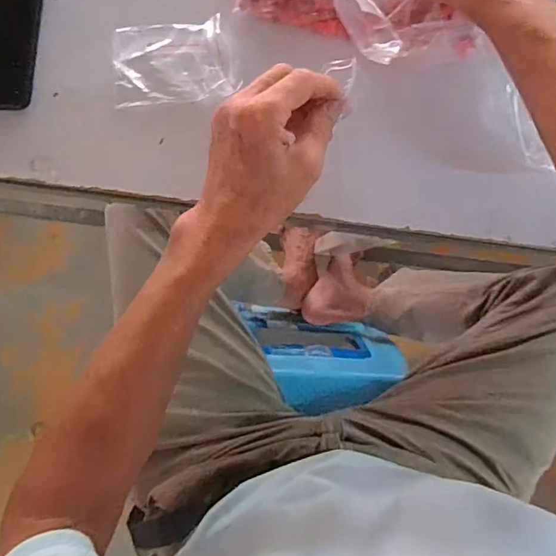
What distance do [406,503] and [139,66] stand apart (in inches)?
16.74

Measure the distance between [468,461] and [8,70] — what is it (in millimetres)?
610

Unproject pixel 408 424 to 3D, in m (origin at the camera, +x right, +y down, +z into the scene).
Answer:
(0.151, 0.160, 0.580)

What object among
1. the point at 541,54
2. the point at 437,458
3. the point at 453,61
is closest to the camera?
the point at 541,54

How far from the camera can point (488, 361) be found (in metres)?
0.577

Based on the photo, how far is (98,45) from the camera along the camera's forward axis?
1.396ft

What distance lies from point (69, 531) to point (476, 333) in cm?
52.6

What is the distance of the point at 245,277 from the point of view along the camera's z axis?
80.4 cm

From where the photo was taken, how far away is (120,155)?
445 mm

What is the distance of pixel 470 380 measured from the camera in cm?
58.1

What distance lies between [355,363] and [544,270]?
0.936ft

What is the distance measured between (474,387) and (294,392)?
0.219m

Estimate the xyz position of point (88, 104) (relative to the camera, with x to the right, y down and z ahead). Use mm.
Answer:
(-180, -167, 425)

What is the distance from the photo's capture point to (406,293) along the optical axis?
79.4 cm

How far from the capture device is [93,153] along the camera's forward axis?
1.413 feet

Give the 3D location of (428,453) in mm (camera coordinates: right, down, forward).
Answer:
(163, 182, 553)

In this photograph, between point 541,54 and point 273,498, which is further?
point 273,498

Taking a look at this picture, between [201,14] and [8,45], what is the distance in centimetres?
38.0

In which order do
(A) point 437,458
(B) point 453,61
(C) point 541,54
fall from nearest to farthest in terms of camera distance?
(C) point 541,54 → (B) point 453,61 → (A) point 437,458

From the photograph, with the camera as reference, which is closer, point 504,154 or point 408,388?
point 504,154

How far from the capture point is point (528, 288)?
2.169 ft

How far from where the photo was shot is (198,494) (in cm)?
47.8

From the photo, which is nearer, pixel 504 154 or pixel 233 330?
pixel 504 154
